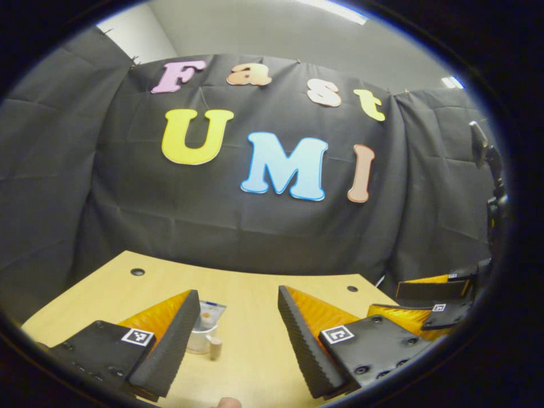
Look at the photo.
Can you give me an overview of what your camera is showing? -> I'm looking over a pale wooden table with a black cloth hung behind it, and colourful letters on the cloth spell out "Fast UMI". Two dark gripper fingers with orange-yellow parts reach in from the bottom, with a few small items on the table by the left one. Another similar black and orange-yellow device is at the right edge.
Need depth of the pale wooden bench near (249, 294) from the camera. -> The pale wooden bench near (249, 294) sits about 23.2 inches away.
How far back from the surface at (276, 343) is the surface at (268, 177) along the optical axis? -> Something like 18.4 inches.
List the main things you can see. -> Table, black cloth, colourful letters, gripper fingers, small cup-like item
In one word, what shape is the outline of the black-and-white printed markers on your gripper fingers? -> Square
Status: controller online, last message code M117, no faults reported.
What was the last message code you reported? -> The last message code was M117.
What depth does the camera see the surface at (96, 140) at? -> Roughly 24.4 inches.
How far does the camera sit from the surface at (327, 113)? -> It's 33.2 inches away.
